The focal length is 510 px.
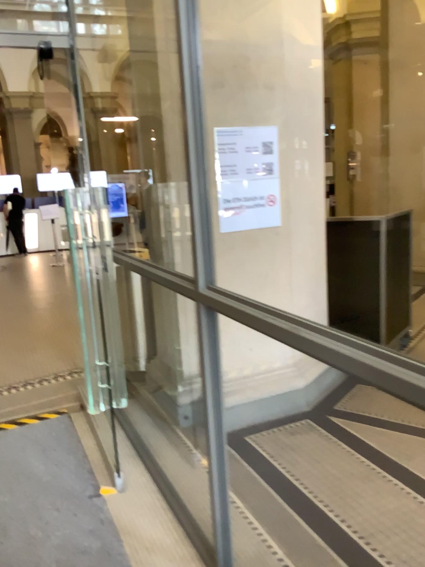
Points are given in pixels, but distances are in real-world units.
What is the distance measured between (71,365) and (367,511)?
2.96 meters

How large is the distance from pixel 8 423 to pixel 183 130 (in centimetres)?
265

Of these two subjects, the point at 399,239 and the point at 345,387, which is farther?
the point at 399,239

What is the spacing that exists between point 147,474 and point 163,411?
0.77 metres

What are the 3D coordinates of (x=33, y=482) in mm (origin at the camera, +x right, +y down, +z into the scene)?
(-963, 1065, 2743)

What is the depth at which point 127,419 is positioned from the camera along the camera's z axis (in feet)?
11.2

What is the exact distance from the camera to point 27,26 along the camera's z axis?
10.3ft

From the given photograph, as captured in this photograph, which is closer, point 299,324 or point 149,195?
point 299,324

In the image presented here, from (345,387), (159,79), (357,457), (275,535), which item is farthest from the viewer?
(345,387)

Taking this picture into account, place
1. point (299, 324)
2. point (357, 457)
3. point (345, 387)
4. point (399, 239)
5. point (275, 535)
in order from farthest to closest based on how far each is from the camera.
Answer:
point (399, 239) > point (345, 387) > point (357, 457) > point (275, 535) > point (299, 324)

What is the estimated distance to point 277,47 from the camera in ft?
10.2

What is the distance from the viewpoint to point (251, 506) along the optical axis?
2448 millimetres

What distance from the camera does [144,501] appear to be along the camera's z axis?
8.23ft

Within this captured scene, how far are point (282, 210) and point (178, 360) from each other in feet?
4.09

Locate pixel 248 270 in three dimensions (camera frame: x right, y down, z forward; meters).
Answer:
(0.23, -0.08, 3.22)

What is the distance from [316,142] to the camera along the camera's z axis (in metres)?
3.41

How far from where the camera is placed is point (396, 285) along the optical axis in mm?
4148

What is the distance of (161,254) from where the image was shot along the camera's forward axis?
11.1ft

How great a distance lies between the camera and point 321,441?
3039 millimetres

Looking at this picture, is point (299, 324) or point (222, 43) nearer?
point (299, 324)

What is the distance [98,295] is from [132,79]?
4.80ft

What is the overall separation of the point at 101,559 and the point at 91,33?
9.88 feet

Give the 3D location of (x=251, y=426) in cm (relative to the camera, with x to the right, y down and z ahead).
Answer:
(24, 90, 325)
